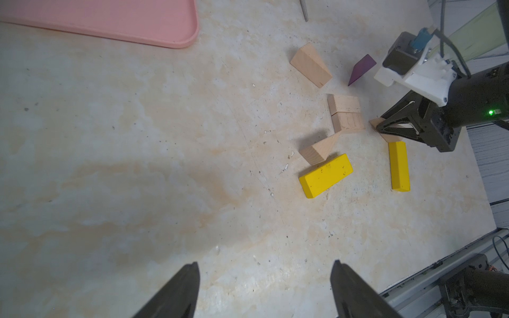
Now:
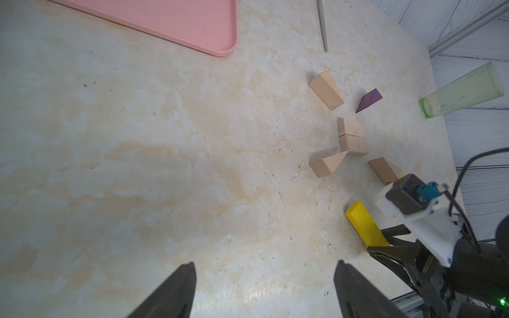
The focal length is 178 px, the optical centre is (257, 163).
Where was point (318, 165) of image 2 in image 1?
[309, 153]
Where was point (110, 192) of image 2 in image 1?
[75, 223]
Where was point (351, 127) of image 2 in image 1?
[343, 103]
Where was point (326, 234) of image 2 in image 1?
[326, 224]
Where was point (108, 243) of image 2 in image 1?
[81, 278]
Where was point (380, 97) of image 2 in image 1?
[374, 63]
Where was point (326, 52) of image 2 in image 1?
[307, 21]
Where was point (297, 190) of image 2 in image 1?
[288, 184]
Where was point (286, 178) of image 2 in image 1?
[275, 172]
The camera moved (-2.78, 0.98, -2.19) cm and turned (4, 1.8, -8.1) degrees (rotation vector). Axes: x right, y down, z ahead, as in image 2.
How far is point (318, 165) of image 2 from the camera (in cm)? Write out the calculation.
In image 1: (309, 153)
Lens distortion: small
Corrected for the turn = (309, 153) rotated by (-4, -1.8, 8.1) degrees = (303, 172)
Shift in x = 303 - 318 = -15 px
Pixels from centre = 303 - 257 = 46 px
Depth = (focal length × move right - pixels from centre × move ahead) / shift = (178 × (-2.78) - 46 × (-2.19)) / (-15) = (-494.84 - (-100.74)) / (-15) = -394.1 / (-15) = 26.3 cm
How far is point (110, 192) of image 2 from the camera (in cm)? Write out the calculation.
In image 1: (75, 223)
Lens distortion: small
Corrected for the turn = (75, 223) rotated by (-4, -1.8, 8.1) degrees = (51, 211)
Shift in x = 51 - 110 = -59 px
Pixels from centre = 51 - 257 = -206 px
Depth = (focal length × move right - pixels from centre × move ahead) / shift = (178 × (-2.78) - (-206) × (-2.19)) / (-59) = (-494.84 - 451.14) / (-59) = -945.98 / (-59) = 16.0 cm
